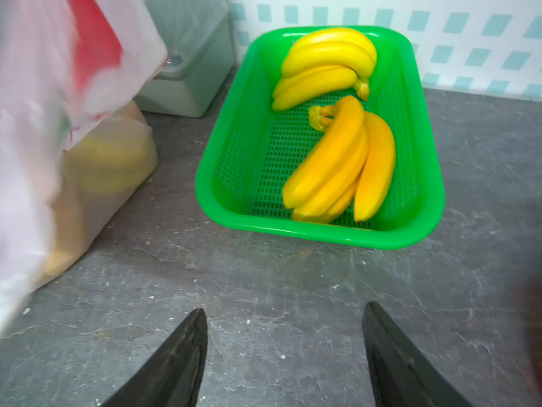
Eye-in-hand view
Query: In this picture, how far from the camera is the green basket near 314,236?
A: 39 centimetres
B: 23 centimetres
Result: B
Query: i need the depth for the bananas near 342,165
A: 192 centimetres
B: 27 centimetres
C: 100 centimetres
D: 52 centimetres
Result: B
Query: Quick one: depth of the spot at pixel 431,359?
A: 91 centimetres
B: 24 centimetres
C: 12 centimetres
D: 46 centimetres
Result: B
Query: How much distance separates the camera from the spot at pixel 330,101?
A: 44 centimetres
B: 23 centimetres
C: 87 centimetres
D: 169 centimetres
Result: A
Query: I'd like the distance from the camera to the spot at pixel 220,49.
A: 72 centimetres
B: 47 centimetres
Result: B
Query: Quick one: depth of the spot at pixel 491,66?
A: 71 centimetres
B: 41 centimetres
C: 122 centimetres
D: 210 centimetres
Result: B
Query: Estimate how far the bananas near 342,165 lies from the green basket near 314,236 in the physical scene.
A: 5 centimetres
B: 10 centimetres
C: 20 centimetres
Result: B
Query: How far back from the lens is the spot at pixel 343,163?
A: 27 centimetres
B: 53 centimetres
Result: A
